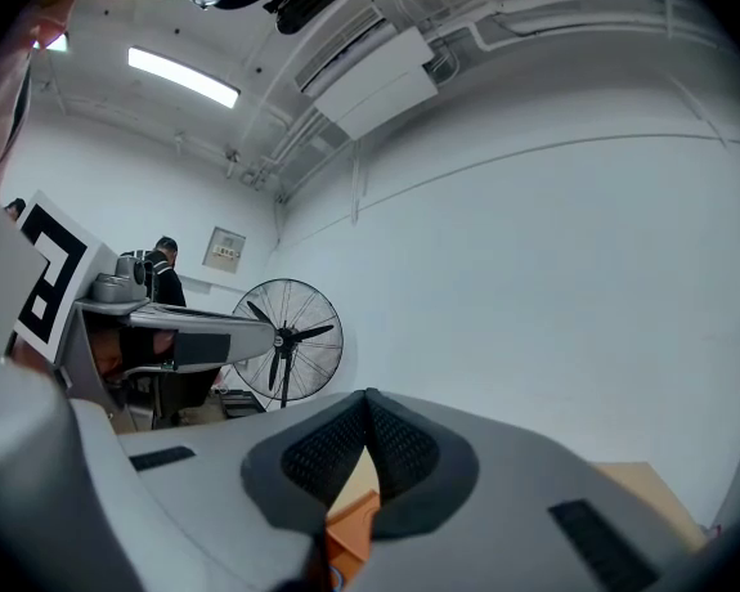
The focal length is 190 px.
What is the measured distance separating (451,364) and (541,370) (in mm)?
351

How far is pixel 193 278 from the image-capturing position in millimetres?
1814

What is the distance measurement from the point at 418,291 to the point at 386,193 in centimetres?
80.6

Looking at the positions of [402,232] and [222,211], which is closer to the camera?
[402,232]

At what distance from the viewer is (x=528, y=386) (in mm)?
548

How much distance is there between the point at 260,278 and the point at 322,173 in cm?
156.1

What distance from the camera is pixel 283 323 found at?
1130mm

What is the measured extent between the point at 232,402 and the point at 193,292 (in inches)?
53.74

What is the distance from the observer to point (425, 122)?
48.15 inches

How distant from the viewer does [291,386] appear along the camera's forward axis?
1.104 meters

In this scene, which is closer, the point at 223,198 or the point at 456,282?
the point at 456,282

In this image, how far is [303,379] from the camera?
3.617ft

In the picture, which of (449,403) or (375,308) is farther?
(375,308)

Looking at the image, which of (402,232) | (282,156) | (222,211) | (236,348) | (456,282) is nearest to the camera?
(236,348)

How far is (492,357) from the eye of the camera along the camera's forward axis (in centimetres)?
66.3

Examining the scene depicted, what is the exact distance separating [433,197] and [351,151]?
133.7cm

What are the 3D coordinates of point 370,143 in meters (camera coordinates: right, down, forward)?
(-0.001, -1.523, 1.648)

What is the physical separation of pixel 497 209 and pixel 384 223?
69.3cm

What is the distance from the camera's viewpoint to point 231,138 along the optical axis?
61.37 inches

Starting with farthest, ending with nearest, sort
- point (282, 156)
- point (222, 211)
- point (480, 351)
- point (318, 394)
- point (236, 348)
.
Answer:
point (222, 211), point (282, 156), point (318, 394), point (480, 351), point (236, 348)

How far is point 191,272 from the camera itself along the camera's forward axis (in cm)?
179.5

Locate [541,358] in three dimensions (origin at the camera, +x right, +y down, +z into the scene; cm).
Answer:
(60.8, 22.4, 54.4)

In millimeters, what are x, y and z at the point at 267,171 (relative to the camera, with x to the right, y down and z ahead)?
(-1312, -1579, 2060)
